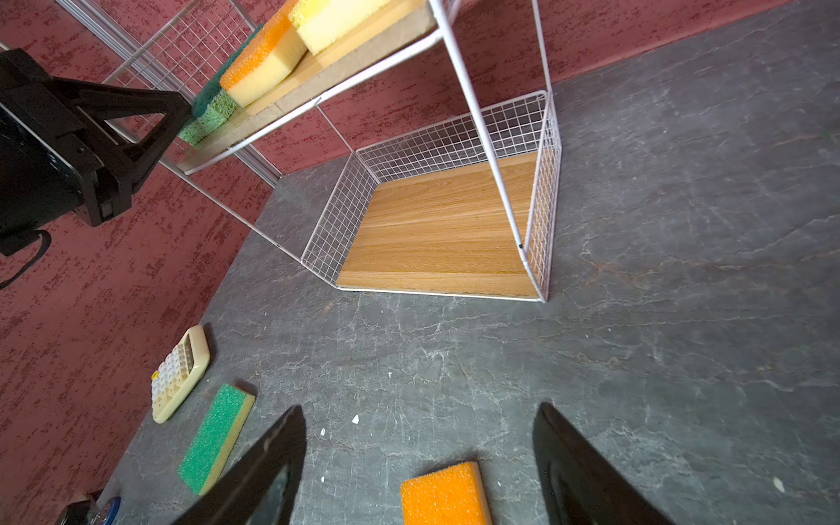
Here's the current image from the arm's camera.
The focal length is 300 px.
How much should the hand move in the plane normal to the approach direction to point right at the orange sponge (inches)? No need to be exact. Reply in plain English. Move the gripper 1 in to the right and 7 in down.
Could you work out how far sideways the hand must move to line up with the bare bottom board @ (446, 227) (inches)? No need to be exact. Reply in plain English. Best guess: 2 in to the right.
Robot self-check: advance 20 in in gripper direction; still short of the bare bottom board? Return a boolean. False
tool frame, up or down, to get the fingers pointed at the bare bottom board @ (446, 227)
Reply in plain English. For pointing at the bare bottom board @ (446, 227), the required vertical shift in gripper coordinates is down.
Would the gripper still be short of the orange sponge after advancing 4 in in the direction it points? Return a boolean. False
